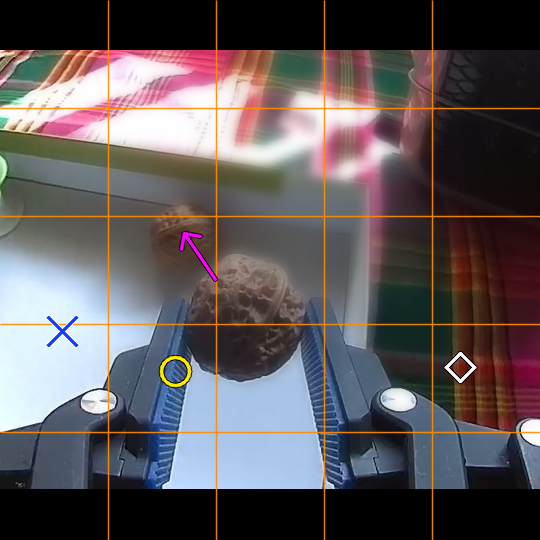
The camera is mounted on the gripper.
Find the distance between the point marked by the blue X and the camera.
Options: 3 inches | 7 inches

7 inches

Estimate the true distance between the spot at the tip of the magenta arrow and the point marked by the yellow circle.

4 inches

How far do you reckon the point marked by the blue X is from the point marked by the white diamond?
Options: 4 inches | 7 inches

7 inches

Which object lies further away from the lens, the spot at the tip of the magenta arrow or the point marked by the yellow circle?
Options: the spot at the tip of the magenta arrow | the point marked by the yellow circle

the spot at the tip of the magenta arrow

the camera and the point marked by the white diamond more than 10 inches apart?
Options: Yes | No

No

